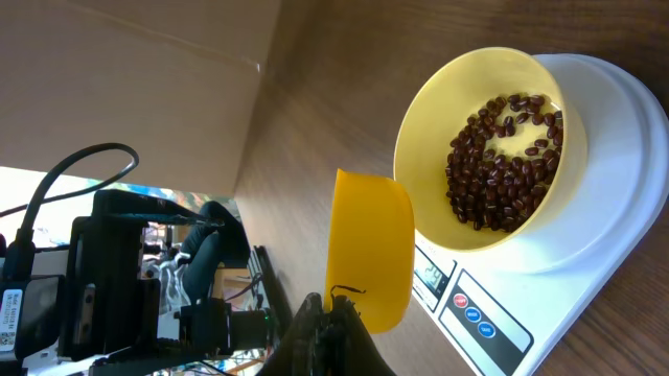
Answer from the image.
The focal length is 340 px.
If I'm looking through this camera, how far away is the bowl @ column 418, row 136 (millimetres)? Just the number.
255

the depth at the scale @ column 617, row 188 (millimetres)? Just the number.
173

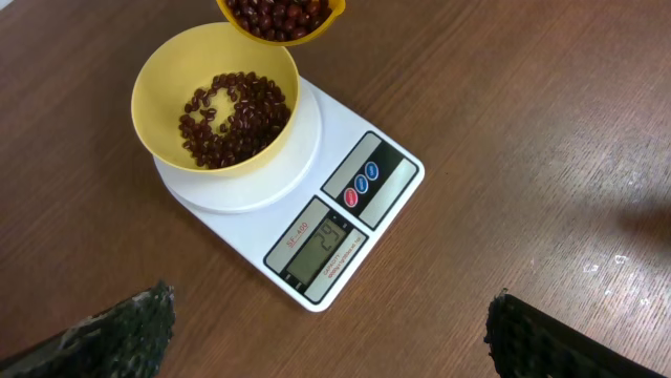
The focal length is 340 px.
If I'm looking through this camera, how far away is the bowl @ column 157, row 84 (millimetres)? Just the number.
257

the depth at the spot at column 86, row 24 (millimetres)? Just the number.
370

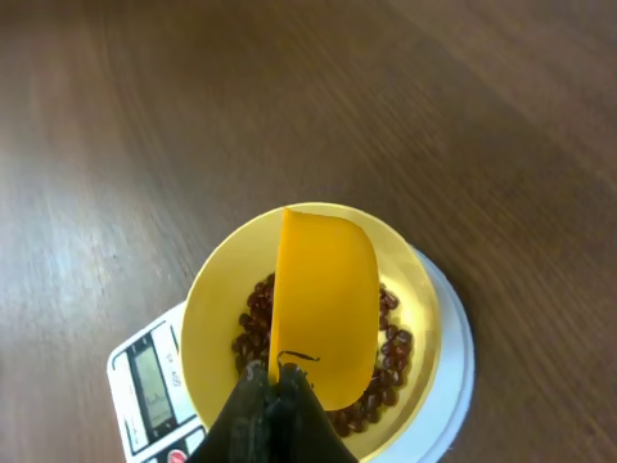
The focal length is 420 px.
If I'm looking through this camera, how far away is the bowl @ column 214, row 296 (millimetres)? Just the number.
219

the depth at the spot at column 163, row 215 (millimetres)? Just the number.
349

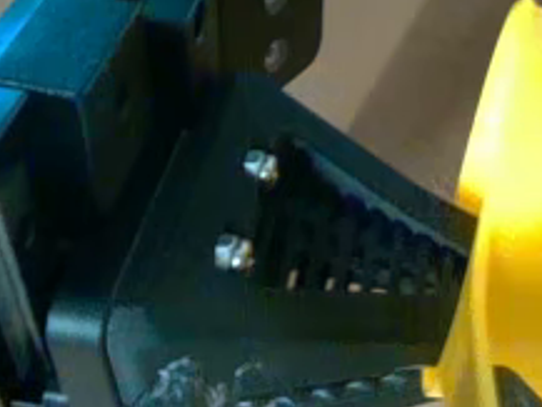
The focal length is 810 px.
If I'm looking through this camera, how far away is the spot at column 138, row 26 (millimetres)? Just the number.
133

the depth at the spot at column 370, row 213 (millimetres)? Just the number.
152

